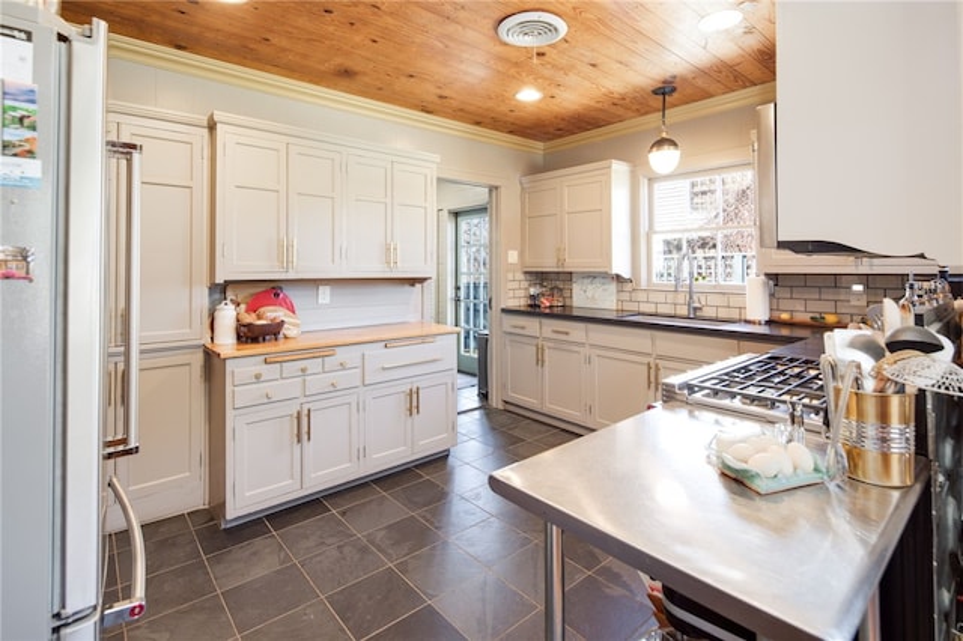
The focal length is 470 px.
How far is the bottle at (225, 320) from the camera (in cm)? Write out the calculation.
Edges: (226, 300), (224, 345)
Physical size ≈ 26.2 cm
Size in pixels = √((226 − 224)² + (345 − 300)²) = 45 px
Depth = focal length × physical size / size in pixels = 470 × 26.2 / 45 = 273.6 cm
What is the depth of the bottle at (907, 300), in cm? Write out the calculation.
Edges: (908, 274), (910, 325)
Physical size ≈ 12.5 cm
Size in pixels = √((910 − 908)² + (325 − 274)²) = 51 px
Depth = focal length × physical size / size in pixels = 470 × 12.5 / 51 = 115.2 cm
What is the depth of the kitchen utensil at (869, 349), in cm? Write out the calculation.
Edges: (851, 338), (885, 356)
Physical size ≈ 8.9 cm
Size in pixels = √((885 − 851)² + (356 − 338)²) = 38 px
Depth = focal length × physical size / size in pixels = 470 × 8.9 / 38 = 110.1 cm
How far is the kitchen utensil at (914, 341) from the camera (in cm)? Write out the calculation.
Edges: (885, 343), (943, 345)
Physical size ≈ 11.2 cm
Size in pixels = √((943 − 885)² + (345 − 343)²) = 58 px
Depth = focal length × physical size / size in pixels = 470 × 11.2 / 58 = 90.8 cm
